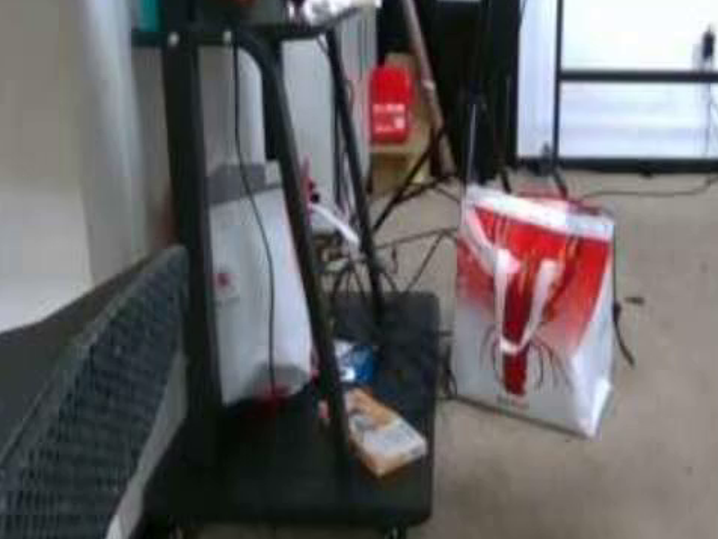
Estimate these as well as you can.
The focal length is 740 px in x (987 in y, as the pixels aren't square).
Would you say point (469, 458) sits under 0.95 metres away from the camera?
no
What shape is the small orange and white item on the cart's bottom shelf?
A rectangular box
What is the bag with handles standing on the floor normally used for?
It is normally used for carrying shopping or other belongings.
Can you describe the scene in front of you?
A black cart with a low shelf stands in a cluttered indoor space, with a small orange and white box and other items on it. To its right, a red and white bag with a lobster-like picture stands on a beige floor. Cables, a stand and a red object are visible further back.
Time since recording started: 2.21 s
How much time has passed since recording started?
2.21 seconds
